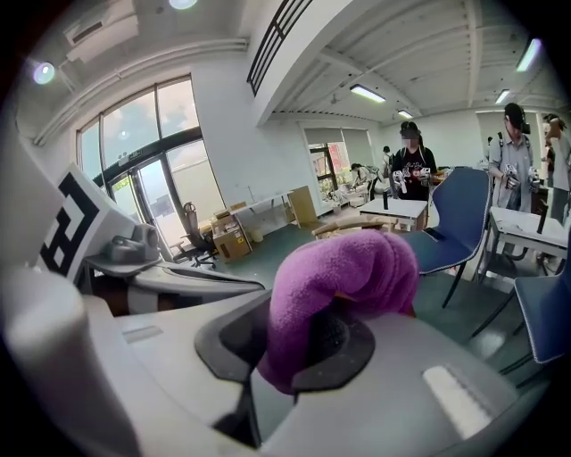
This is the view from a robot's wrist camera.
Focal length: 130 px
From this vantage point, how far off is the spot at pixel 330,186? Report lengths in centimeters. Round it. About 404 cm.
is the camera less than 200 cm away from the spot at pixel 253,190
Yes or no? No.
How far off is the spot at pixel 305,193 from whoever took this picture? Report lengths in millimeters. About 3304 mm.
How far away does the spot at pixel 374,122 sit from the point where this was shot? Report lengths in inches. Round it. About 160 in.
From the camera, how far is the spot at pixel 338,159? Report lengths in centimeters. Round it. About 403 cm.
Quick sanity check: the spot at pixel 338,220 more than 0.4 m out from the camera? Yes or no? Yes.
